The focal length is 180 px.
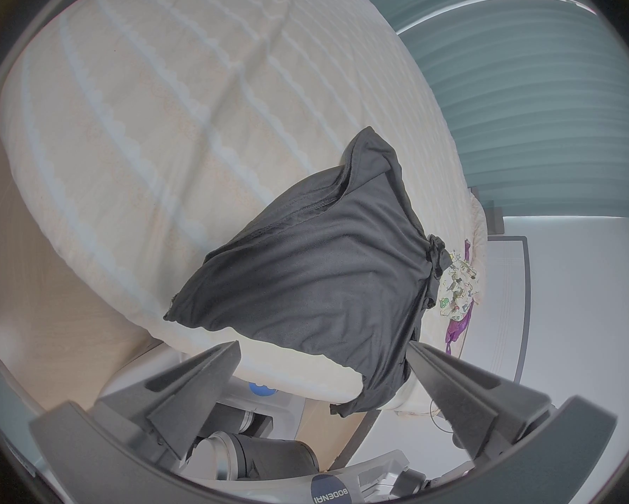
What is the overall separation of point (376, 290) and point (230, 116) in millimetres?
322

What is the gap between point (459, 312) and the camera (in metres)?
0.530

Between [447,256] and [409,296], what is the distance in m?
0.198

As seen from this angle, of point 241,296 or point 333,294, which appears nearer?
point 241,296

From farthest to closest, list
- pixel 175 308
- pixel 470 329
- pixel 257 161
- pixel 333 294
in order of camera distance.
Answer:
pixel 470 329, pixel 333 294, pixel 257 161, pixel 175 308

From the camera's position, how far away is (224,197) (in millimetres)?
163

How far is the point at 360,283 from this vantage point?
0.274 metres

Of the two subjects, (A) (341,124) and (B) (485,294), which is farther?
(B) (485,294)

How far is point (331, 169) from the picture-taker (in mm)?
237

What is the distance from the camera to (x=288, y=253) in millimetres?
198

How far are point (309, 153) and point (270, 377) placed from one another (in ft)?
0.949

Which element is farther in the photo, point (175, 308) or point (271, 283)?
point (271, 283)

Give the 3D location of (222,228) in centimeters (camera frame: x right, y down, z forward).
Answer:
(-8.7, -2.3, 16.2)

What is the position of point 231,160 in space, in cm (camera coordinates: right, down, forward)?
(-8.4, -9.2, 16.4)

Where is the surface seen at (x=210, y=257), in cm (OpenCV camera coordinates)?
(-9.1, 0.4, 14.8)

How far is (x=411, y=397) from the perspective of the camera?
461 mm

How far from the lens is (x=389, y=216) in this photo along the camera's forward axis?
0.323 metres

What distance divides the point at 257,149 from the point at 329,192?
0.100 m

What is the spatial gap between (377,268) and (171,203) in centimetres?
29.2

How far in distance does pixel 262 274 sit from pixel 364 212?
7.32 inches

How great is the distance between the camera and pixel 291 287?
0.200 meters

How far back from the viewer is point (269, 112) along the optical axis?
0.187 metres

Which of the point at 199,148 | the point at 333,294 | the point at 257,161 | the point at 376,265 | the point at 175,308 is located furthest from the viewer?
the point at 376,265
